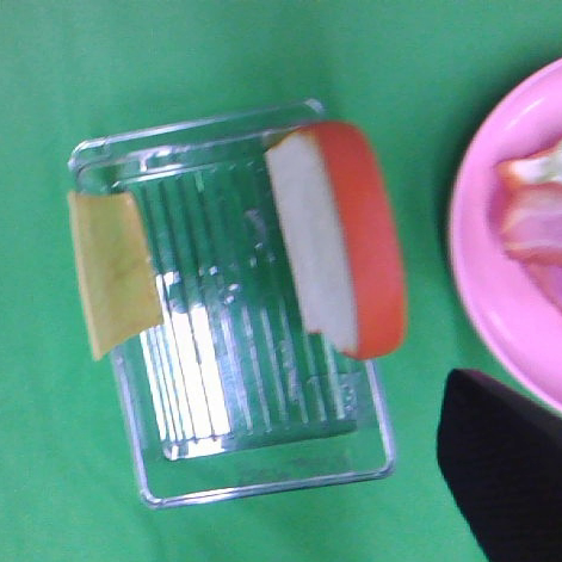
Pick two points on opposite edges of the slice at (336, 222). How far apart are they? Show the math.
Actual size ≈ 9.3 cm
Endpoints: (314, 126), (368, 357)
Apparent size = sqrt((368 - 314)^2 + (357 - 126)^2) = 237 px
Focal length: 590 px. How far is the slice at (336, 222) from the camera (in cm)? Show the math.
Depth = focal length * actual size / apparent size = 590 * 9.3 / 237 = 23.2 cm
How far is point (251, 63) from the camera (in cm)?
35.2
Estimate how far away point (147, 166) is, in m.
0.353
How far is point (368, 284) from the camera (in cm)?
21.5
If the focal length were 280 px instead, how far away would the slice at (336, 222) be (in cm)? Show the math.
Depth = focal length * actual size / apparent size = 280 * 9.3 / 237 = 11.0 cm
